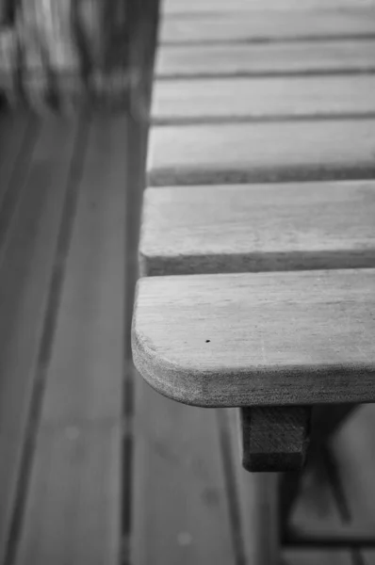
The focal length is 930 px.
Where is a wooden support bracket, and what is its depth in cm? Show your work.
Location: (274, 438)
Endpoints: (242, 455), (310, 416)
Apparent size = sqrt((310 - 242)**2 + (455 - 416)**2) = 78 px
Actual size ~ 3.2 cm
Distance = focal length * actual size / apparent size = 930 * 3.2 / 78 = 38.2 cm
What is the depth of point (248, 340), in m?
0.36
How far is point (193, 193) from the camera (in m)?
0.41
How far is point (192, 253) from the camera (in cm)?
38.6
